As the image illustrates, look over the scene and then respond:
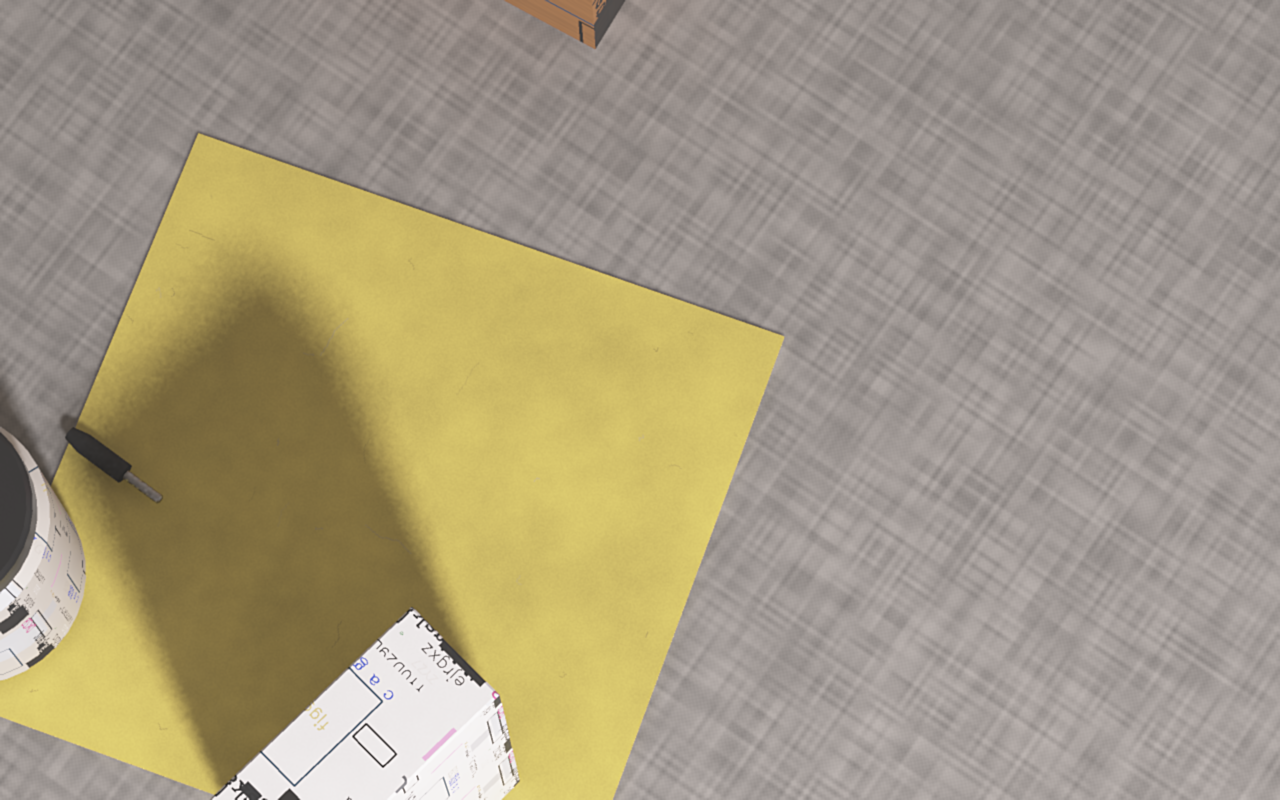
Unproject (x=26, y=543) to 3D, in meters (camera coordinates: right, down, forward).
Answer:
(-0.222, 0.052, 1.438)

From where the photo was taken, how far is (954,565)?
154.8 centimetres

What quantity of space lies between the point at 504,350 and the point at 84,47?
215 mm

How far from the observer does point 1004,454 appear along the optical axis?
5.117 feet

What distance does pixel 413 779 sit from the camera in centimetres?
135.7

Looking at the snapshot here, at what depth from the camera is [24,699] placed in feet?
5.041

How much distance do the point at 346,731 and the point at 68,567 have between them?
192mm

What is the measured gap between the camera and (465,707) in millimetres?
1360

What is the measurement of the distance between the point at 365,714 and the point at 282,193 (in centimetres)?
30.3

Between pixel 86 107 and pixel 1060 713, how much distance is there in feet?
1.506

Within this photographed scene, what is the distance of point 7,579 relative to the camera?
1.438m

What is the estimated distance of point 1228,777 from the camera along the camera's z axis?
1.524 metres

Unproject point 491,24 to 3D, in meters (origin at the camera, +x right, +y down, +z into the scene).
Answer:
(-0.060, -0.152, 1.611)

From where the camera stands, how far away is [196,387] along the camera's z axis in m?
1.569

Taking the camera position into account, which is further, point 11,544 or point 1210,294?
point 1210,294

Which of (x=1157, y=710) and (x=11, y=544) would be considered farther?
(x=1157, y=710)

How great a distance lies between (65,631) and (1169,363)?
1.459 ft

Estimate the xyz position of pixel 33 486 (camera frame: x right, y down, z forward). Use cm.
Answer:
(-22.1, 3.2, 145.1)

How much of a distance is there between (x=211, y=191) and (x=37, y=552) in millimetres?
203

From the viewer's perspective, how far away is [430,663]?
136.4 centimetres
